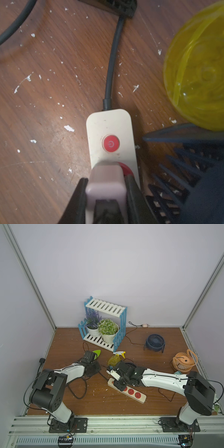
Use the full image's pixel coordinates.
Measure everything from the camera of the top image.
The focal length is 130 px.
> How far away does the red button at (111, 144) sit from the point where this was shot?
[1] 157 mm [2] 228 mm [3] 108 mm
[3]
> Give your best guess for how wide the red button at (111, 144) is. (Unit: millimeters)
14 mm.
